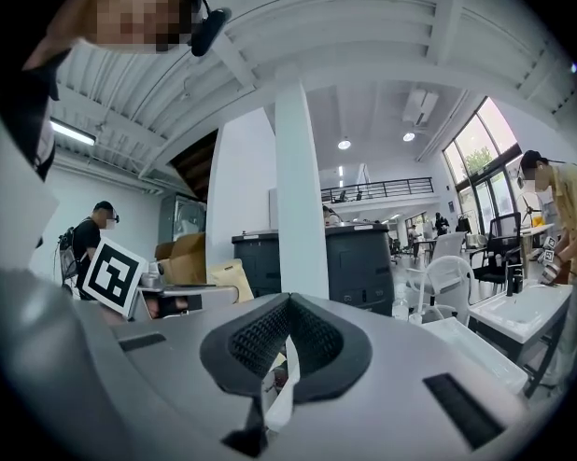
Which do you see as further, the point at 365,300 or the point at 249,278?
the point at 249,278

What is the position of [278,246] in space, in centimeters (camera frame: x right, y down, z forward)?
(-7.3, 12.1, 103.5)

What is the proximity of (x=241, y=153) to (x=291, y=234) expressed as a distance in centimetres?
148.2

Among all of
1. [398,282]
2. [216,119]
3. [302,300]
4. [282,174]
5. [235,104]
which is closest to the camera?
[302,300]

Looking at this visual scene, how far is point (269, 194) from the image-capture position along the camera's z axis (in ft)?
7.331

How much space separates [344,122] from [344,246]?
5.269 metres

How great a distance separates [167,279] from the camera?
1013 mm

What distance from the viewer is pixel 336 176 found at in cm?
599.8

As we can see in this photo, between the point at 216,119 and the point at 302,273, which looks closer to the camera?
the point at 302,273

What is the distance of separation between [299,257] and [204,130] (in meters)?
1.821

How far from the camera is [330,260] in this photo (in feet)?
2.836

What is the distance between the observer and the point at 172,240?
1501 millimetres

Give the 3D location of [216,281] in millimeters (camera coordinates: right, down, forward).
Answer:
(-109, 77, 194)

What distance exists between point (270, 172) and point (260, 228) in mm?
1134

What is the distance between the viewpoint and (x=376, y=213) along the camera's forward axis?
518.6cm

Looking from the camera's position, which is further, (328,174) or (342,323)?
(328,174)

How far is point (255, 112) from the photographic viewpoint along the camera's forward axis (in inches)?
79.27

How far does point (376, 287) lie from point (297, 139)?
1.048 metres

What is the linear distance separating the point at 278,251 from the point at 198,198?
2467mm

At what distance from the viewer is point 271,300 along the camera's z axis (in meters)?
0.096

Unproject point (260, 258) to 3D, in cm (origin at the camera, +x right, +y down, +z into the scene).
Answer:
(-21.0, 21.0, 105.8)

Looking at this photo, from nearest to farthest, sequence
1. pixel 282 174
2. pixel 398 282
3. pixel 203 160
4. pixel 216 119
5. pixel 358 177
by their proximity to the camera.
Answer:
pixel 282 174 → pixel 216 119 → pixel 203 160 → pixel 398 282 → pixel 358 177

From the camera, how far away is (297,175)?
2.241 ft
